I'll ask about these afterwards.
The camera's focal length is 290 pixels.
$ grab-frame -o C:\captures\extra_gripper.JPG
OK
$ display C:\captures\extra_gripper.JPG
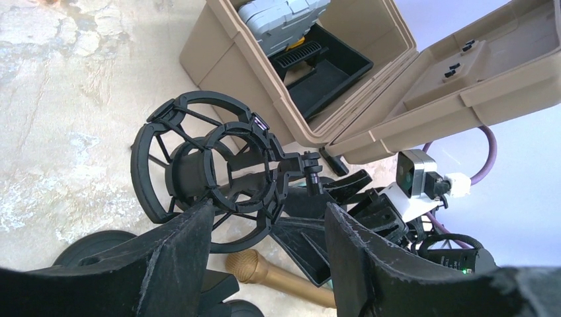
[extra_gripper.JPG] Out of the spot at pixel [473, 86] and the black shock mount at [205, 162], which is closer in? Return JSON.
{"answer": "black shock mount at [205, 162]"}

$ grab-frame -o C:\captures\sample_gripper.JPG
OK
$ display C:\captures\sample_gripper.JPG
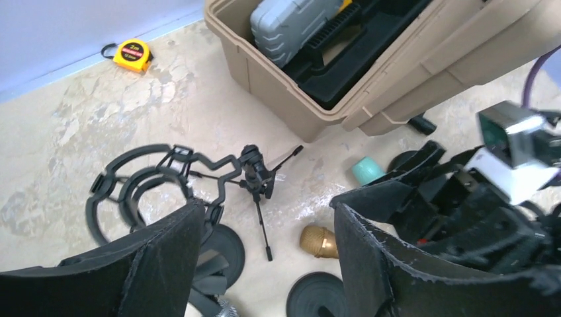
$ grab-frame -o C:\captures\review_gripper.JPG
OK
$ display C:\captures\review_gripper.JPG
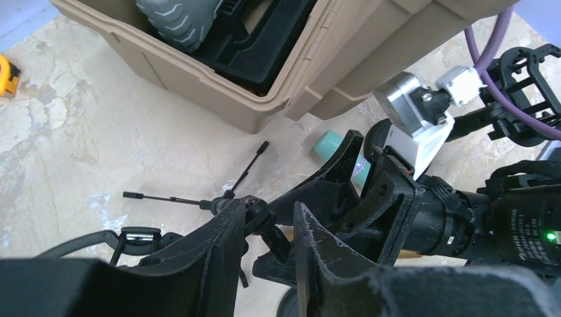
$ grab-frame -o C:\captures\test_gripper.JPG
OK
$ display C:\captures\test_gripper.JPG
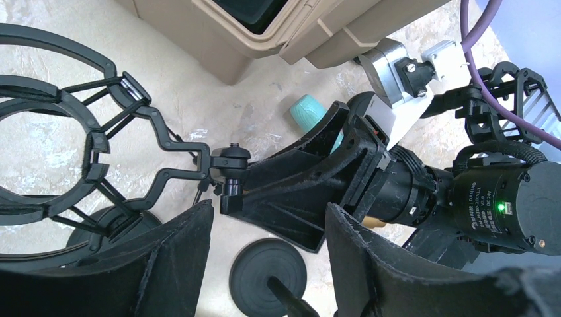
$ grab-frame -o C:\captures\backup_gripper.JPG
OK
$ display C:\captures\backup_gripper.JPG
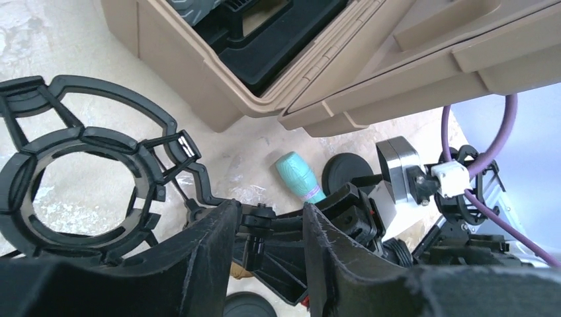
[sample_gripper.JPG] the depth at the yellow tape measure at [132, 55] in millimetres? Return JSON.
{"answer_mm": 512}

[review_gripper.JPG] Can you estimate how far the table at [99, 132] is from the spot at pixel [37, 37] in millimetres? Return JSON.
{"answer_mm": 168}

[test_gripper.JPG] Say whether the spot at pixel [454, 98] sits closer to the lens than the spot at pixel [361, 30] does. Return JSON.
{"answer": false}

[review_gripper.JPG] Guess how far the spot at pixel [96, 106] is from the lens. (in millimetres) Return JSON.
{"answer_mm": 398}

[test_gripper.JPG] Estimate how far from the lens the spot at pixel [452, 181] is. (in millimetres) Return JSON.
{"answer_mm": 221}

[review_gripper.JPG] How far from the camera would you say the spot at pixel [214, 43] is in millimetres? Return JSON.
{"answer_mm": 384}

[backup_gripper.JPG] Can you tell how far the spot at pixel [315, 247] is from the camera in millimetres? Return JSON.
{"answer_mm": 92}

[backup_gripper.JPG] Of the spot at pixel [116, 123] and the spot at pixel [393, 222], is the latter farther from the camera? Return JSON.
{"answer": false}

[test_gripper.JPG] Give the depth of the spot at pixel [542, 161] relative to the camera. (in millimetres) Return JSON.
{"answer_mm": 176}

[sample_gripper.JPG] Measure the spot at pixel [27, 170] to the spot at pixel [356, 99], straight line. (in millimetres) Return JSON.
{"answer_mm": 537}

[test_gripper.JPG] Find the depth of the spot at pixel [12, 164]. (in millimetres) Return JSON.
{"answer_mm": 316}

